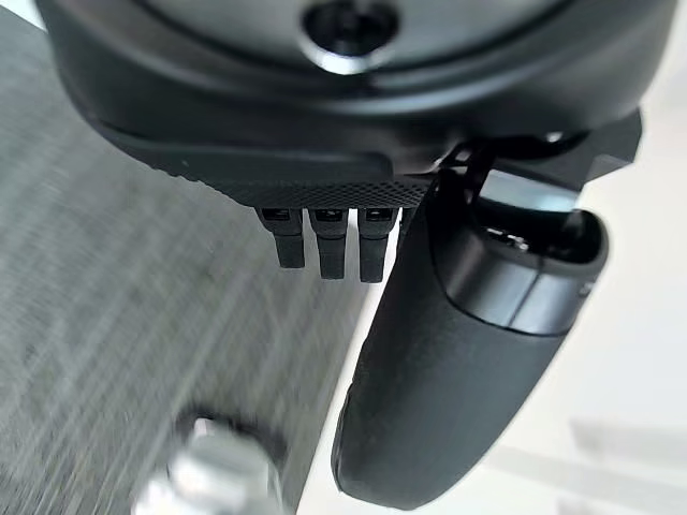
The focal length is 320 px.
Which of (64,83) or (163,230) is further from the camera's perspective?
(163,230)

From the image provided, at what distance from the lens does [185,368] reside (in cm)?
49.8

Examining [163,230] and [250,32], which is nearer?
[250,32]

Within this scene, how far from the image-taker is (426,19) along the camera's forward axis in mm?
39

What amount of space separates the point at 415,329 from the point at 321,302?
0.596m

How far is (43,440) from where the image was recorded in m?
0.425

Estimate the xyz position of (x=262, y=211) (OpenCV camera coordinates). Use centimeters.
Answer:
(-3.8, -2.3, 12.8)

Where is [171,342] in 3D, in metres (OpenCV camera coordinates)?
(-0.286, 0.108, 0.497)

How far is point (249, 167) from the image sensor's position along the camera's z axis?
62mm

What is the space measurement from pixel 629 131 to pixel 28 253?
63.5cm

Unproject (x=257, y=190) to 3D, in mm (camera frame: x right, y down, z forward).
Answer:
(-29, -23, 91)

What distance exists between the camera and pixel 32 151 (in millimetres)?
466

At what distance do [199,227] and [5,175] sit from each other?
256 millimetres

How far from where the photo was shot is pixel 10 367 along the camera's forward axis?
41.9 centimetres

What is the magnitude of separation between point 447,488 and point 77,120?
679mm

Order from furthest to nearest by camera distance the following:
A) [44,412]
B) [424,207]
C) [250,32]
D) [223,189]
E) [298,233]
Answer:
[44,412]
[298,233]
[223,189]
[424,207]
[250,32]

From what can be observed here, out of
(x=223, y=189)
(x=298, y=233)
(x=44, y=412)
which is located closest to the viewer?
(x=223, y=189)

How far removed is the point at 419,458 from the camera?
0.071 m

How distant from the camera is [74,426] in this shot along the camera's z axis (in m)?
0.439

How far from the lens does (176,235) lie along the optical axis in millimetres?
524

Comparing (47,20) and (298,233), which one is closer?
(47,20)

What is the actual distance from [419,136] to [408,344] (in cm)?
3.6

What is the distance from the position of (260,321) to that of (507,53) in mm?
559
